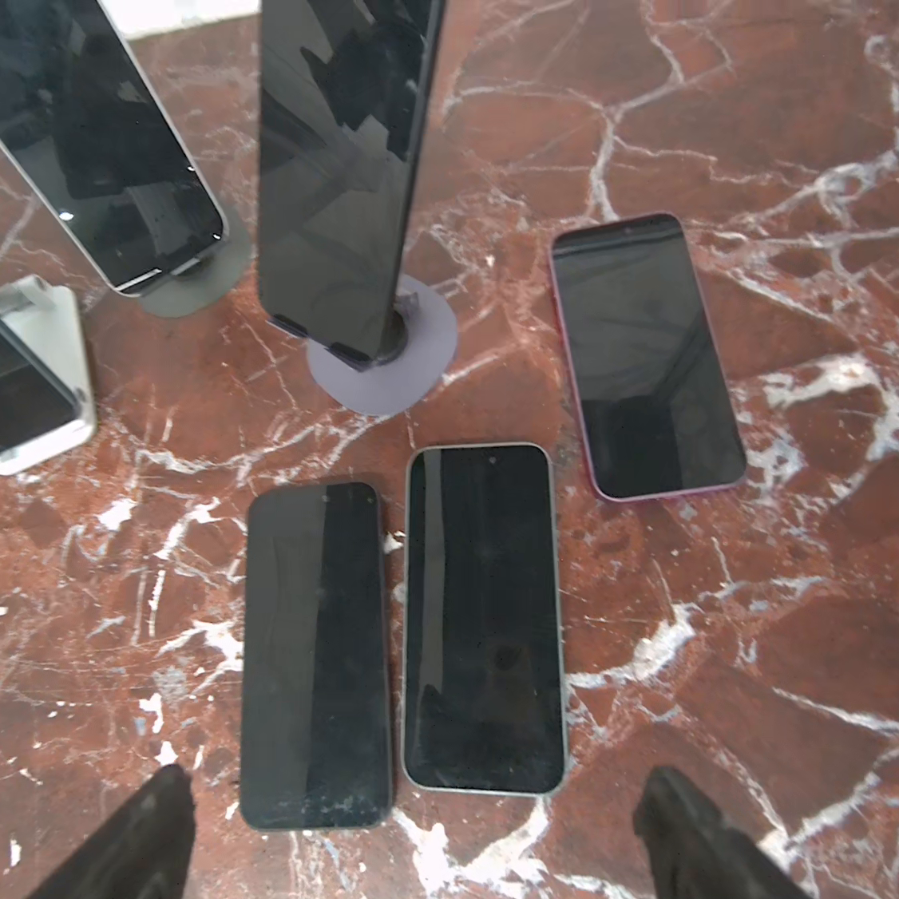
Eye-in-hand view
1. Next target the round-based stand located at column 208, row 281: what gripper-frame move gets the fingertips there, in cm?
You'd move 13.2 centimetres left, 4.3 centimetres up and 29.4 centimetres forward.
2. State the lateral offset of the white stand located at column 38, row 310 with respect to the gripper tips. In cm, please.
Best guess: 24.1 centimetres left.
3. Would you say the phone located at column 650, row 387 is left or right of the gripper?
Going by the photo, right.
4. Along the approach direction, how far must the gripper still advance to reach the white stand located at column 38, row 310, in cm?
Estimated 28.8 centimetres.
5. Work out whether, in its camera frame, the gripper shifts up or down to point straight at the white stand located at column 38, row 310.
Up, as the camera sees it.
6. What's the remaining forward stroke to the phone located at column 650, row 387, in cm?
20.0 centimetres along the approach axis.
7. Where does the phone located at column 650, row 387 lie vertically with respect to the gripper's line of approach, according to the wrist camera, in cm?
Move 0.8 centimetres up.
